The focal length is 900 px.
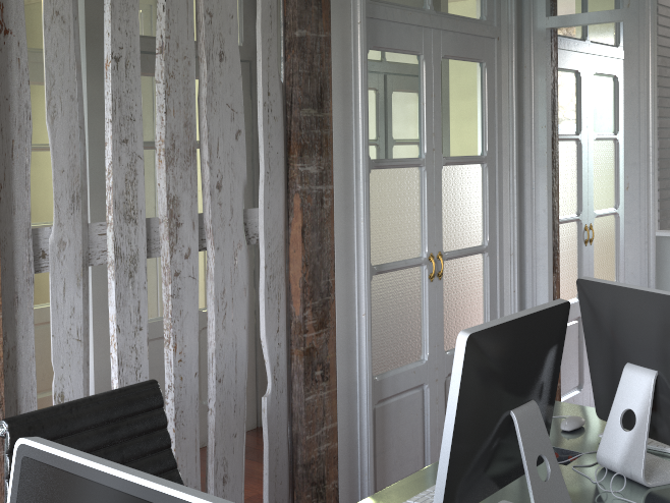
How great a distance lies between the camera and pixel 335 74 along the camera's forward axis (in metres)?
3.17

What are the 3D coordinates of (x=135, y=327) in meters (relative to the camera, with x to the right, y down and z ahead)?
(-0.57, 0.22, 2.63)

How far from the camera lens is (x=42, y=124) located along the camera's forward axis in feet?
23.7

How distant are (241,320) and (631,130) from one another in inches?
80.0

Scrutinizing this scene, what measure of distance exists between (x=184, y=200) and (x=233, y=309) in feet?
1.35

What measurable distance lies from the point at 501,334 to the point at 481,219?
7.35 ft

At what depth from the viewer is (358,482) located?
3422 mm

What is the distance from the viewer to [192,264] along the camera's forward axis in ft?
9.11

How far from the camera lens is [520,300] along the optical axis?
14.2 ft

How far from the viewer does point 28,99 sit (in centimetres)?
230

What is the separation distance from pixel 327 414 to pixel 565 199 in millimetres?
2165

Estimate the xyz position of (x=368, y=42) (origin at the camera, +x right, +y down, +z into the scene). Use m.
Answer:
(0.13, -0.80, 3.38)

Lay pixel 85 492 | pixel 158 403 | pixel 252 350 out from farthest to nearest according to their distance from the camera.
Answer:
pixel 252 350 > pixel 158 403 > pixel 85 492

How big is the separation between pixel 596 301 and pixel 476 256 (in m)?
1.64

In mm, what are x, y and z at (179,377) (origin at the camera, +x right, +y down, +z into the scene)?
(-468, 377, 2772)

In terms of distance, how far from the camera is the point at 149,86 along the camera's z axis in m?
5.54

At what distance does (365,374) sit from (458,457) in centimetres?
149

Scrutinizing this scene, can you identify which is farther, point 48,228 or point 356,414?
point 356,414

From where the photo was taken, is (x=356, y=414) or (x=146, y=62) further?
(x=146, y=62)

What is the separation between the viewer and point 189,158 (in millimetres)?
2739

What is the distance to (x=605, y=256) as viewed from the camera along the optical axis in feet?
17.2

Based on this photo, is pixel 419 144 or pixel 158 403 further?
pixel 419 144

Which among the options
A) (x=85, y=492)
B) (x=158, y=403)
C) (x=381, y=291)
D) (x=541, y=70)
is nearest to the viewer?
(x=85, y=492)
